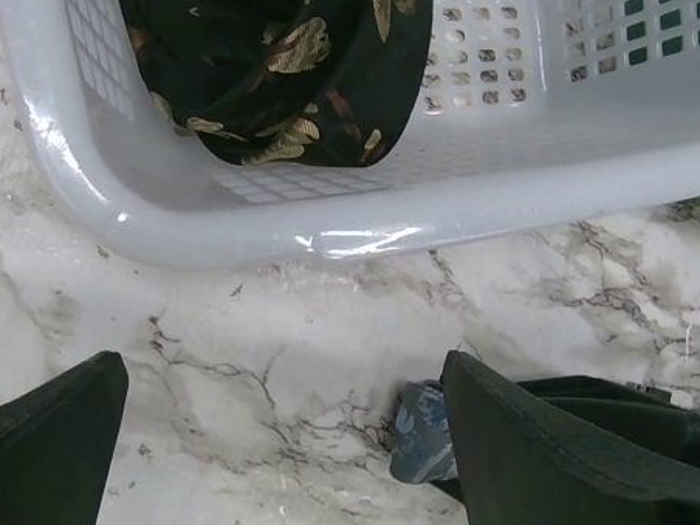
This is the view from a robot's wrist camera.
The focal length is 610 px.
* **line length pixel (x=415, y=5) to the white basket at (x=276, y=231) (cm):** 10.0
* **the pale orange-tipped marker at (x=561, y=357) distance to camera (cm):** Not visible.
